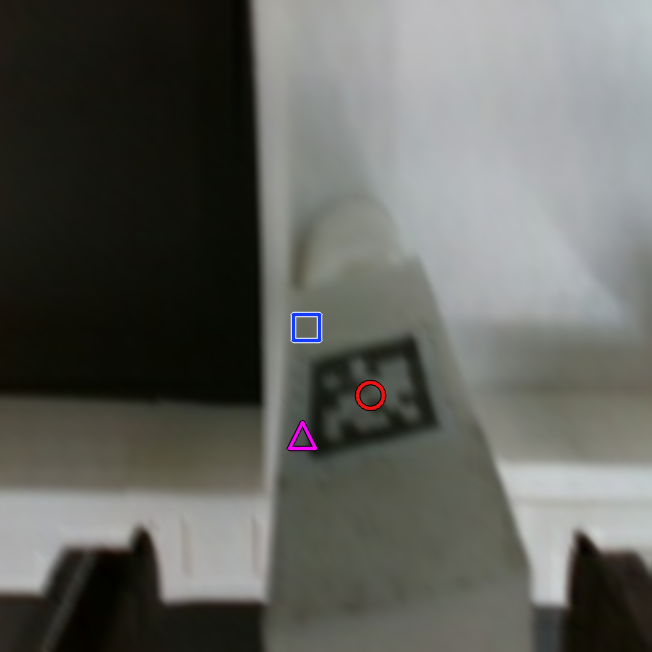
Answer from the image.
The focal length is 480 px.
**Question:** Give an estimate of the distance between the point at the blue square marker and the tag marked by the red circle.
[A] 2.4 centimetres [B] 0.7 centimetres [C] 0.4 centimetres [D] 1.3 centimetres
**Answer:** A

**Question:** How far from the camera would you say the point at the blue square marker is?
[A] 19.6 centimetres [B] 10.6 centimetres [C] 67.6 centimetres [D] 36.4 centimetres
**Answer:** B

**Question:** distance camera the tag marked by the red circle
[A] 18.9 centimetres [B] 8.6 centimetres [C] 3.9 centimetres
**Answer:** B

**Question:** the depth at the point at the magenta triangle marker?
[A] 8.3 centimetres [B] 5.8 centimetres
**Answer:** A

